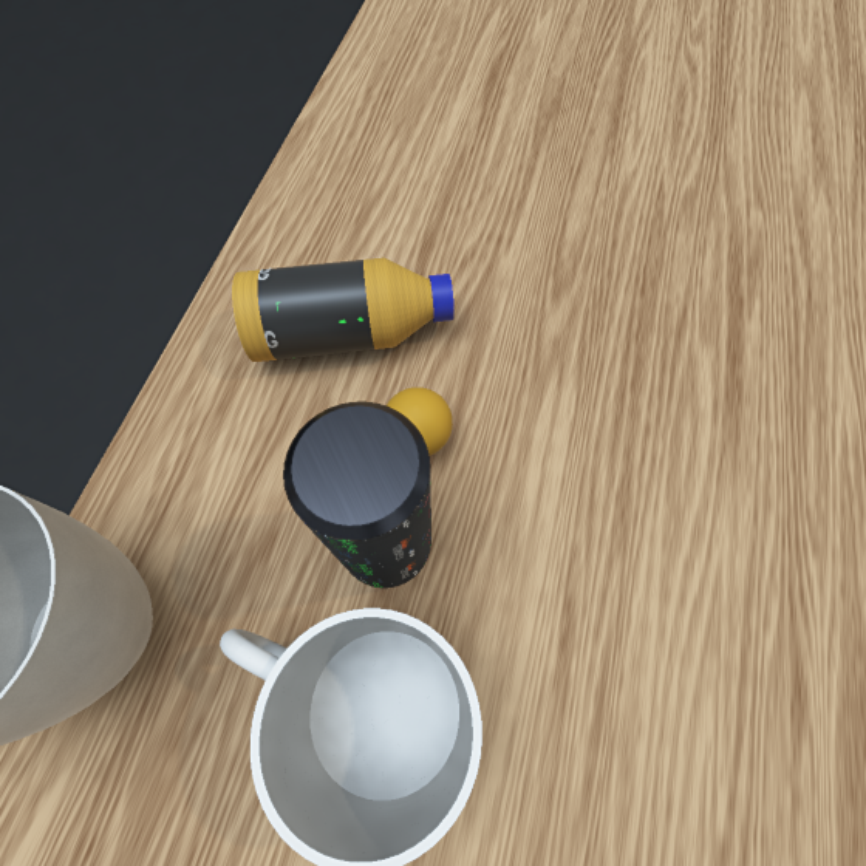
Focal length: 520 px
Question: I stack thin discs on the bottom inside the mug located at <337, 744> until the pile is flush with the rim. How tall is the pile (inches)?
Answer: 3.2 inches

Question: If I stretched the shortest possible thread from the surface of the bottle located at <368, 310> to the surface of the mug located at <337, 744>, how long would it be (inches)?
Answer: 6.4 inches

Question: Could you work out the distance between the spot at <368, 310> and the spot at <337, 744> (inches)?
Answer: 9.3 inches

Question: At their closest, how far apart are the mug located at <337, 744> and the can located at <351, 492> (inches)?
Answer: 0.7 inches

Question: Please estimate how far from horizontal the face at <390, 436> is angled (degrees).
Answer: 0 degrees

